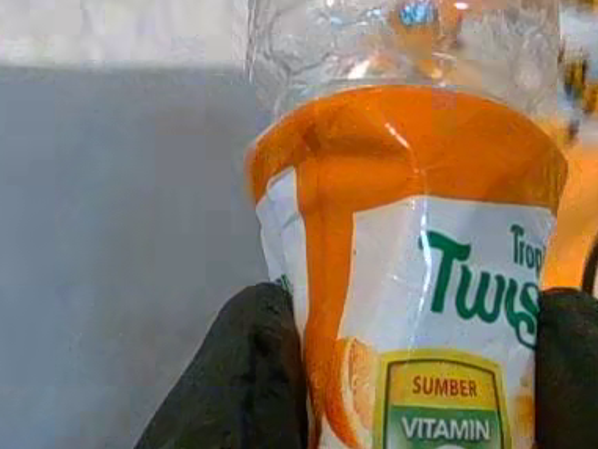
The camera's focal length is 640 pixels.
Query: Where along the depth axis is point (347, 432), counting from the camera? I need it in metres.
Result: 0.071 m
Query: Give the depth of the orange-drink bottle located at (407, 275) relative to the camera. I need it in metres.
Result: 0.075 m
Query: distance from camera to point (22, 35)? I need it in metres.
Result: 0.626 m
Query: Range to point (509, 195)? I need it in metres.
Result: 0.080 m
Query: Tell me if point (583, 325) is nearer to the camera than 0.04 m. Reply YES or NO.
Result: NO
Query: Camera distance of point (457, 426)? I need it in metres.
Result: 0.070 m
Query: Is point (189, 415) more than 0.1 m from where the picture was taken? Reply YES or NO.
Result: NO
